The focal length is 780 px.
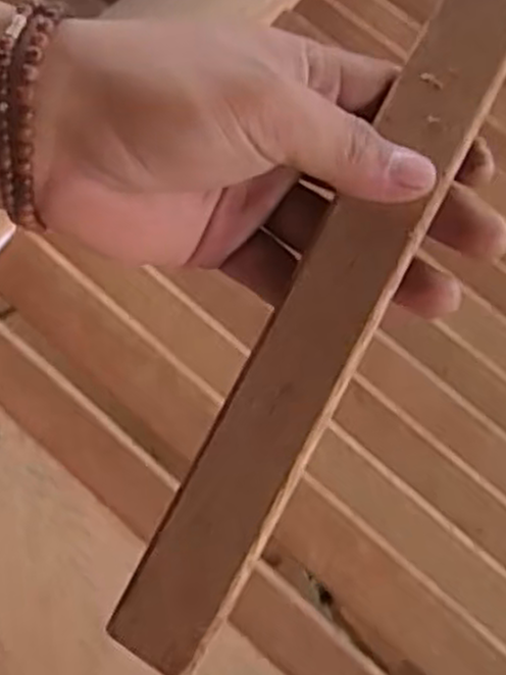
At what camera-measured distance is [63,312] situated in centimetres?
35.6

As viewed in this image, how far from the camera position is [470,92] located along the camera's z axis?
242 millimetres

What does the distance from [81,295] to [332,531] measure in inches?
5.95

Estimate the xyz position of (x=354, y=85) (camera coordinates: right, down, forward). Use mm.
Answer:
(33, -83, 250)

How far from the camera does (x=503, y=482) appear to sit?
36.7 centimetres

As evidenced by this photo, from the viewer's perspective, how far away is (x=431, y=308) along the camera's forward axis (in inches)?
9.67

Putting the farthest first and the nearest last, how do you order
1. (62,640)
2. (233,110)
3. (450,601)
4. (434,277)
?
1. (450,601)
2. (62,640)
3. (434,277)
4. (233,110)

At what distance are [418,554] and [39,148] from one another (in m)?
0.234

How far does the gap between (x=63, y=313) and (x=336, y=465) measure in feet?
0.455

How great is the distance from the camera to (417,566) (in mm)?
344

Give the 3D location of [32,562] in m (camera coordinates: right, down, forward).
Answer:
(-0.083, 0.083, 0.306)

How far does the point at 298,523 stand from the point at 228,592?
10.6cm

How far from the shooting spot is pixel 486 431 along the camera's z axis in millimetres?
373

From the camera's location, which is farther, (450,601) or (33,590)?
(450,601)

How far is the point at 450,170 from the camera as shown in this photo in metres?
0.243

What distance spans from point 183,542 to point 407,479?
0.469ft

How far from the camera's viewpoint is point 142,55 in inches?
8.19

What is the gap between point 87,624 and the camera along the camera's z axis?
30.3 cm

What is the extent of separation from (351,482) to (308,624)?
2.34 inches

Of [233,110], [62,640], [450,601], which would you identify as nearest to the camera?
[233,110]

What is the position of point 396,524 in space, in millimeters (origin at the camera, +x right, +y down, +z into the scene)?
(62, 79, 349)

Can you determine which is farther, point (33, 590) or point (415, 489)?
point (415, 489)

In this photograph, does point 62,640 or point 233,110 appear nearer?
point 233,110
